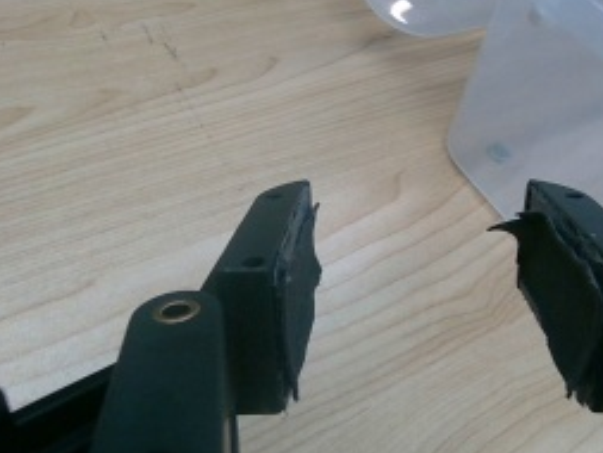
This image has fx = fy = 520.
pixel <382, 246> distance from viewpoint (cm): 21.2
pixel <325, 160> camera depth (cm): 23.9
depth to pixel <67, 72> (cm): 25.7
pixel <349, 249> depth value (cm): 21.1
